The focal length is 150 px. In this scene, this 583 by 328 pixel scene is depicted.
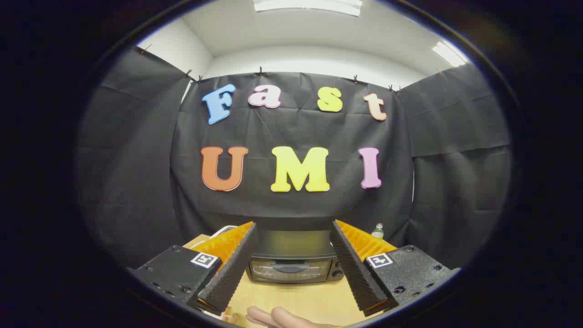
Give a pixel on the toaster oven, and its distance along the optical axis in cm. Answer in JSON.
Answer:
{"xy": [294, 259], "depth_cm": 33.3}

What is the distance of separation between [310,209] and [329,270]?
1.521 ft

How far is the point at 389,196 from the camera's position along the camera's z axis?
2.730 feet

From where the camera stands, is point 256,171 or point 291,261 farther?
point 256,171

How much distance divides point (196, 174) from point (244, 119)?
1.619 ft

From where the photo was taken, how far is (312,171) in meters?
0.827

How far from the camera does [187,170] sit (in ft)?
2.339

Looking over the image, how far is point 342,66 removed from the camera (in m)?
1.048

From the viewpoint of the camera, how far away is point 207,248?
78 mm

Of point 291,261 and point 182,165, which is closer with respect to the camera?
point 291,261

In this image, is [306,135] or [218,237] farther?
[306,135]

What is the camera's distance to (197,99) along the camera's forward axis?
2.669ft

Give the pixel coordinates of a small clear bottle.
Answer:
[377, 231]

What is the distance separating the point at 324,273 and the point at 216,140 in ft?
3.047

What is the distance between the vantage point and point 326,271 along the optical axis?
32.5 centimetres

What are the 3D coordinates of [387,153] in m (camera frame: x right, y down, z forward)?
(0.648, -0.106, 0.880)

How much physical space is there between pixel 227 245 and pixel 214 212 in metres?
0.777

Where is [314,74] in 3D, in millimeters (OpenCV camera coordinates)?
(152, -879, 975)

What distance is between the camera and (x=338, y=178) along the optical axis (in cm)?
82.7

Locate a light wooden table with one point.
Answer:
[296, 298]
